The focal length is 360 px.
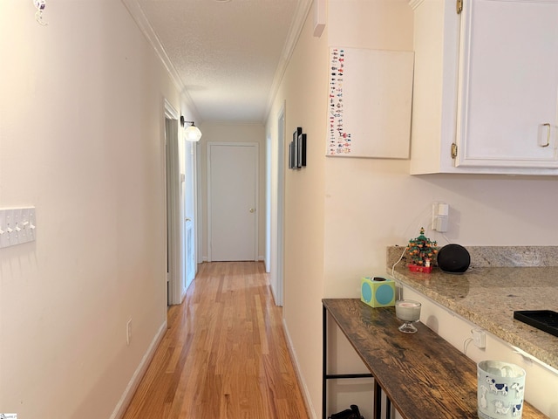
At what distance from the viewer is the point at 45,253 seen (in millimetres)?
1272

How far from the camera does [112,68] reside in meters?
1.90

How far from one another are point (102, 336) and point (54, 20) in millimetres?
1375

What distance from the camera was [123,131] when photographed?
207 centimetres

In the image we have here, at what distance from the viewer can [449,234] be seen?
174cm

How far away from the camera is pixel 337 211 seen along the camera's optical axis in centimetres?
169

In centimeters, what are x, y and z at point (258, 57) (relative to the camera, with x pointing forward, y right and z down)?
(306, -17, -128)

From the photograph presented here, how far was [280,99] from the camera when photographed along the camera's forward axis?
12.0ft

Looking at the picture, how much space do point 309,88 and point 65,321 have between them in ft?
5.47

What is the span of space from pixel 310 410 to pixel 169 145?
2.84 metres

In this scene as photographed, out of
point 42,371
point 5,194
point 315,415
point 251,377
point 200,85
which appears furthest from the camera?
point 200,85

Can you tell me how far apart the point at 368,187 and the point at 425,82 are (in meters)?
0.52

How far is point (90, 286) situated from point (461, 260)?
5.40 ft

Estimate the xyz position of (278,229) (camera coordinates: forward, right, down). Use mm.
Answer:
(3916, -5, 212)

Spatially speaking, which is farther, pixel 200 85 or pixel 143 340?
pixel 200 85

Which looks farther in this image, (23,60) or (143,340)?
(143,340)

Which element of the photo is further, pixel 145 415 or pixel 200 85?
pixel 200 85

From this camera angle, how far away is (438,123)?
1492mm

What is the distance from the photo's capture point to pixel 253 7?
2193 millimetres

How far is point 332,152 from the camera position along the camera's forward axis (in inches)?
65.2

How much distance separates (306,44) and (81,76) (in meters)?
1.26

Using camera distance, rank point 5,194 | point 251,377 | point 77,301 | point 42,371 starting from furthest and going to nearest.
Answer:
point 251,377
point 77,301
point 42,371
point 5,194

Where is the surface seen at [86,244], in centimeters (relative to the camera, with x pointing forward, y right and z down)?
(159, -84, 16)
